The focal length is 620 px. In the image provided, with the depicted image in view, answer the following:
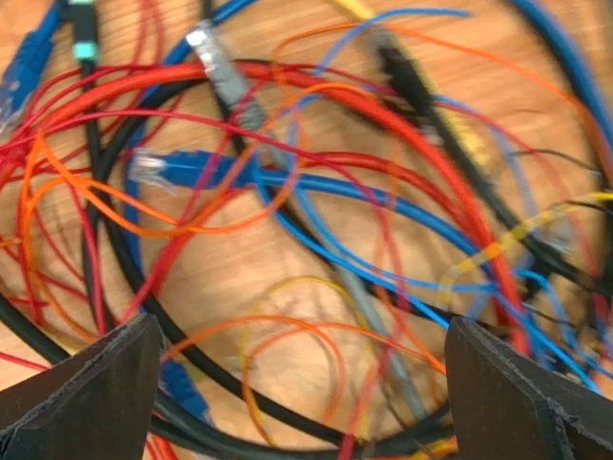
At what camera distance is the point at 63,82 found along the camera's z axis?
247mm

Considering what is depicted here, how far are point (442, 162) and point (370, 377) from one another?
0.098 metres

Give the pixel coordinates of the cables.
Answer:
(261, 168)

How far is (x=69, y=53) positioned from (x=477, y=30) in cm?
18.3

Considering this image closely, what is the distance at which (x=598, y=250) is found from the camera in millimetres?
302

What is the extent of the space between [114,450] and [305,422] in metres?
0.143

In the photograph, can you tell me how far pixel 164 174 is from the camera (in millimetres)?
251

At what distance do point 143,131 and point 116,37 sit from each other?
4.0 centimetres

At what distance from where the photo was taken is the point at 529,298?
0.284 metres

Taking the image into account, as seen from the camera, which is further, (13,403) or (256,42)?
(256,42)

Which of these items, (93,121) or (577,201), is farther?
(577,201)

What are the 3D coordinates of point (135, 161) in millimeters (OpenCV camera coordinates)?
(-69, -27, 249)

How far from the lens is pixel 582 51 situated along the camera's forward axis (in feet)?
1.007

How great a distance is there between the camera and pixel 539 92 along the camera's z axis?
0.301 metres

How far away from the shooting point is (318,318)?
0.879 feet

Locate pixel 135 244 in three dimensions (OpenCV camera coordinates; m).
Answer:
(-0.068, 0.006, 0.245)

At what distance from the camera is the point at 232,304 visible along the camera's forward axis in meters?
0.260

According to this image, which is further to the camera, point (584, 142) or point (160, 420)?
point (584, 142)
